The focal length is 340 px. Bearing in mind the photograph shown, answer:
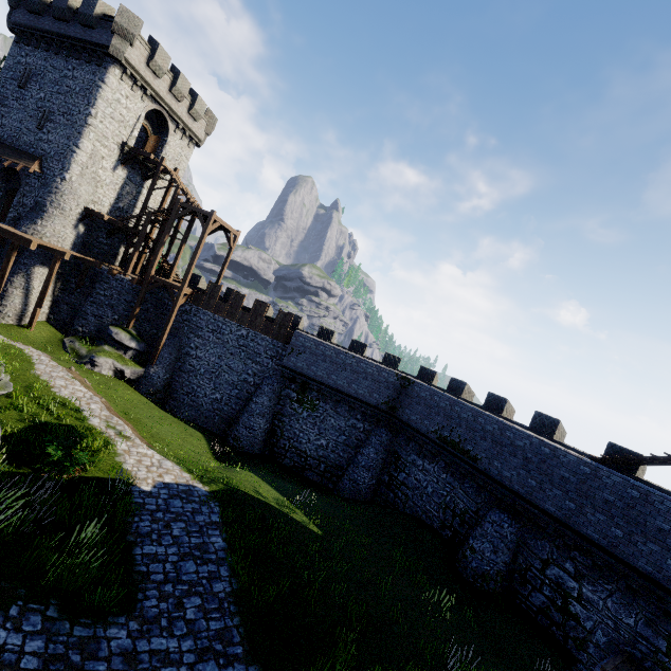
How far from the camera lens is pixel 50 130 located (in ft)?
80.8

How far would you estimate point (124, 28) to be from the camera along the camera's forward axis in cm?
2326

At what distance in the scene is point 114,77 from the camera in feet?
80.1

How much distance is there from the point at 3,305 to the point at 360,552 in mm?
27002

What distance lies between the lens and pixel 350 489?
67.9 feet

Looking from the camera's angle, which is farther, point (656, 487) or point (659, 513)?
point (656, 487)

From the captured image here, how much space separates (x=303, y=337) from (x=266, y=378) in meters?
3.98

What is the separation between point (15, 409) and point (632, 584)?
75.8ft

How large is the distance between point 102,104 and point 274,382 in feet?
77.3

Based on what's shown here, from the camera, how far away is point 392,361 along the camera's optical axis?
26.3 m

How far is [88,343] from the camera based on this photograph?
943 inches

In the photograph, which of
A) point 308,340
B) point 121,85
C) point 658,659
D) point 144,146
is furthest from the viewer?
point 144,146

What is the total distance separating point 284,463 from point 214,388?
24.2 ft

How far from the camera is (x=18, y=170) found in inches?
942

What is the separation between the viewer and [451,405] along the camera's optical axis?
1861cm

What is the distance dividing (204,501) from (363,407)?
485 inches

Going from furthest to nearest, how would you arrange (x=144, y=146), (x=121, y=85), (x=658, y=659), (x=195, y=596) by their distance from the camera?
(x=144, y=146)
(x=121, y=85)
(x=658, y=659)
(x=195, y=596)

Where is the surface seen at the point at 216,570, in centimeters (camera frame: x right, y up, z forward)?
(-334, -662, 951)

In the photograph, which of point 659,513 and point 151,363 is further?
point 151,363

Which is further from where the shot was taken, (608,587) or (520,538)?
(520,538)

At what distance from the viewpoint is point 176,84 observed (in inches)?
1102

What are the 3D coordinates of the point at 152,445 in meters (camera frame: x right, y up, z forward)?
(-8.86, -5.34, 16.47)

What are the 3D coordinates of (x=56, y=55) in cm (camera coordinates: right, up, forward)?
(-2058, 2063, 2497)
